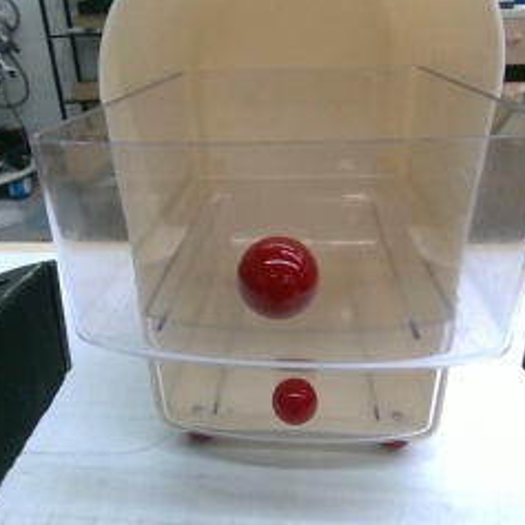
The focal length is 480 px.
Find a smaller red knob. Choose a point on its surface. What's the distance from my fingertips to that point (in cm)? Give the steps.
Where the fingertips would meet: pixel (281, 287), depth ≈ 11.2 cm
Smaller red knob: pixel (295, 399), depth ≈ 17.9 cm
Ahead = object depth − fingertip depth = 17.9 − 11.2 = 6.7 cm
Right of the fingertips ≈ 1.1 cm
Down from the fingertips ≈ 4.6 cm
Total distance = √(ahead² + right² + down²) = √(6.7² + 1.1² + 4.6²) = 8.2 cm
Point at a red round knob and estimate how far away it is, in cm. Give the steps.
Position in the image: (278, 278)
Edge pixels: (238, 278), (317, 278)
Span in pixels = 317 − 238 = 79 px
Physical span ≈ 1.6 cm
Depth = focal length × physical span / span in pixels = 480 × 1.6 / 79 = 9.7 cm
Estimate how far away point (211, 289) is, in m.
0.11
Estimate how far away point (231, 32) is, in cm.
28.6
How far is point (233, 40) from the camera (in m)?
0.29
